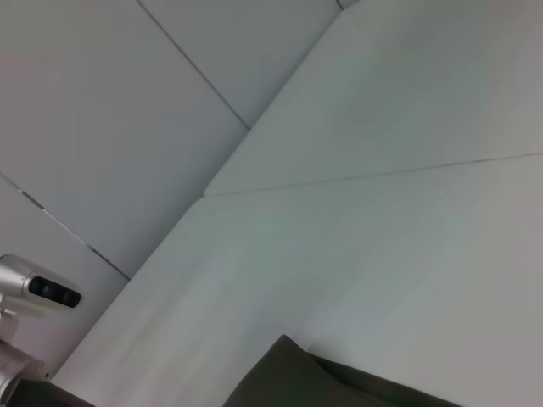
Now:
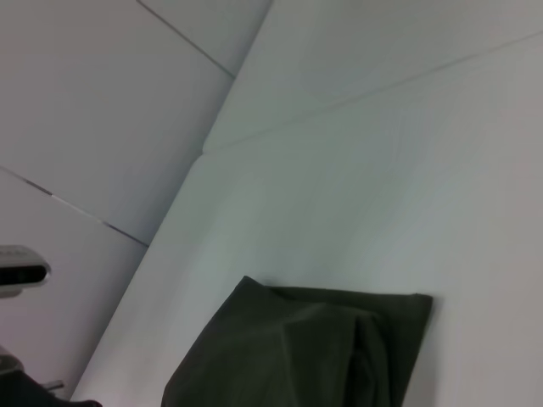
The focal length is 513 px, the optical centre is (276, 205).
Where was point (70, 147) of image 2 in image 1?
[74, 165]
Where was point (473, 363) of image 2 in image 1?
out of view
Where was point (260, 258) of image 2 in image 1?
[244, 317]
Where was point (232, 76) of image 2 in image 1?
[248, 128]
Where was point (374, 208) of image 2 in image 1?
[370, 290]
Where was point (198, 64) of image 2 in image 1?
[217, 110]
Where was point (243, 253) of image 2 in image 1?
[227, 308]
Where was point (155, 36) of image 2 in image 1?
[181, 76]
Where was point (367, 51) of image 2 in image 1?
[385, 132]
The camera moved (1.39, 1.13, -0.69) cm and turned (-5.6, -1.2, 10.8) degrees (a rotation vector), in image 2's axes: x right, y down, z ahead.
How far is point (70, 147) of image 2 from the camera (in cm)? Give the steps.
In image 1: (74, 165)
Lens distortion: small
With the camera's turn undone = (74, 165) rotated by (5.6, 1.2, -10.8) degrees = (76, 153)
Disparity in x = 76 - 70 = 6 px, too small to triangulate
Estimated depth ≈ 95.3 cm
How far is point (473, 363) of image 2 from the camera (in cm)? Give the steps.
In image 1: out of view, so can't triangulate
Estimated depth ≈ 33.4 cm
